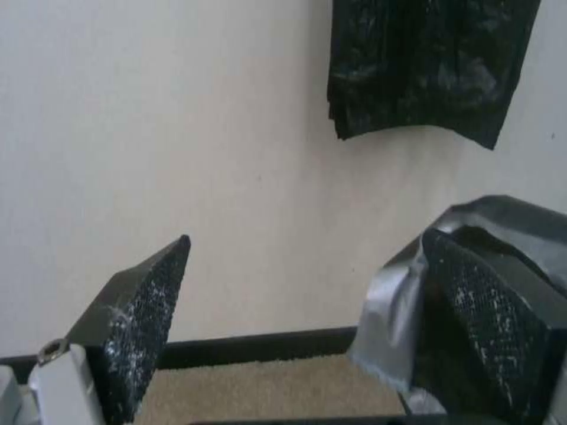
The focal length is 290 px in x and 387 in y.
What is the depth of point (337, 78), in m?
0.405
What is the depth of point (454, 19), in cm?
39.3
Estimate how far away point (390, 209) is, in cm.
57.5
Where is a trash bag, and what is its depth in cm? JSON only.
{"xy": [416, 62], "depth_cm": 42.7}
